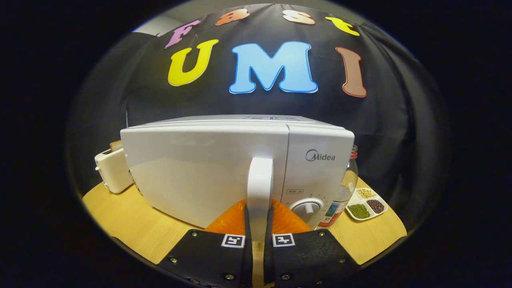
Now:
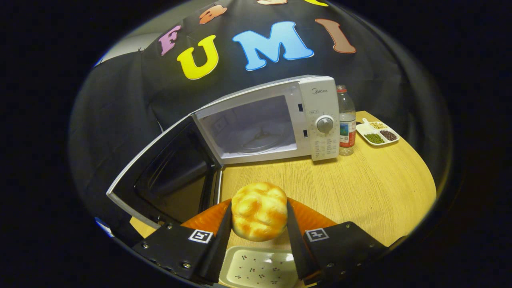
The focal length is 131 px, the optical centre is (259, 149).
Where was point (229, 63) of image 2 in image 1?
[215, 77]
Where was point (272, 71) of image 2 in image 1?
[258, 101]
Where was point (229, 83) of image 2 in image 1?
[204, 102]
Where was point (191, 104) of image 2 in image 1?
[158, 112]
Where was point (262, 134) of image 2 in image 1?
hidden
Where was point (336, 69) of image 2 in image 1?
[338, 114]
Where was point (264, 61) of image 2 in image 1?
[253, 86]
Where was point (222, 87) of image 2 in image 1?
[195, 103]
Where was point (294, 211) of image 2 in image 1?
on the gripper
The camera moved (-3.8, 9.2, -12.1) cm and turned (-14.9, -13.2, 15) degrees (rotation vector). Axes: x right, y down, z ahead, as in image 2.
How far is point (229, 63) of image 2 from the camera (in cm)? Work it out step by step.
In image 1: (215, 77)
Lens distortion: too large to triangulate
Depth by eye: about 52.7 cm
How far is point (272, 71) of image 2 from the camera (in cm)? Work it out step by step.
In image 1: (258, 101)
Lens distortion: too large to triangulate
Depth by eye: about 51.6 cm
